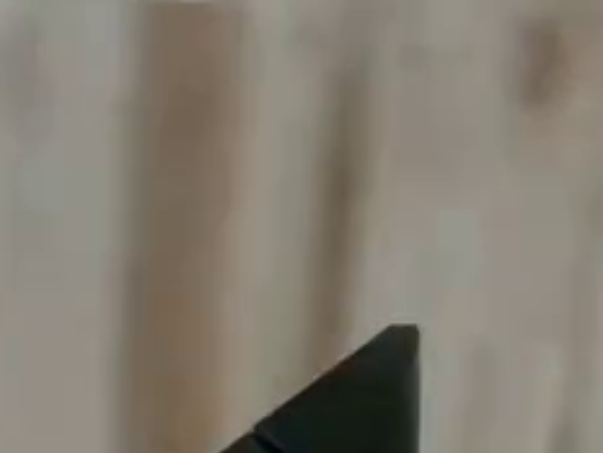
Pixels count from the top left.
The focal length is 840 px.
How far away from the viewer does point [350, 120] sit? Measure in cm.
32.4 centimetres.
Point [485, 128] — depth? Measure in cm.
32.0 centimetres.
What distance separates point [350, 120] from point [115, 40]? Measure in cm.
9.0 centimetres.
Give me the range from the camera to point [379, 133]. Measure in cm.
32.4 centimetres.
I'm wondering how far point [485, 128] is from point [265, 236]. Measure in cm.
9.5 centimetres.
Distance from point [379, 133] to point [78, 314]? Measure in cm.
13.4 centimetres.
Tell me by how much point [78, 314] is farther from the camera than point [397, 428]. Measure in cm.
26.1 centimetres.
